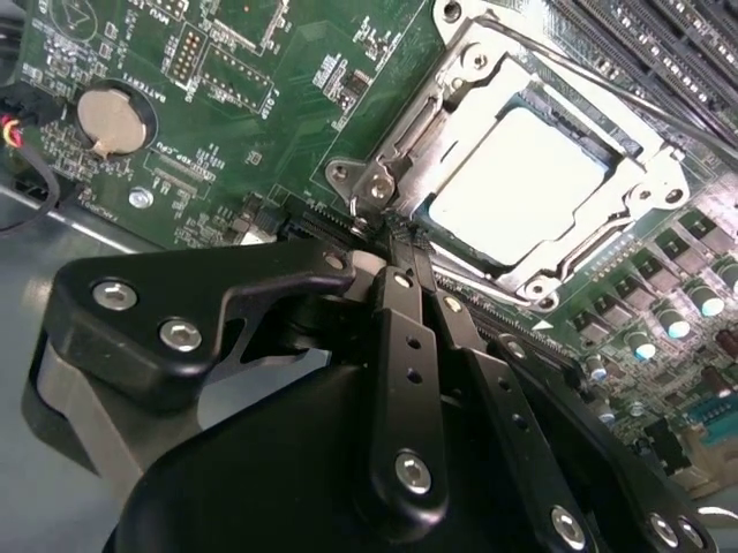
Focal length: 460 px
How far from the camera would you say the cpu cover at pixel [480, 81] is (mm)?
124
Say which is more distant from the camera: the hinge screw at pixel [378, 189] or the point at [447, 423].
hinge screw at pixel [378, 189]
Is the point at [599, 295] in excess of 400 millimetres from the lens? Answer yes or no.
No
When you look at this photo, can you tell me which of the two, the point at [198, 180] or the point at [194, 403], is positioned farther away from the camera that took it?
point at [198, 180]
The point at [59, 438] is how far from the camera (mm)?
77
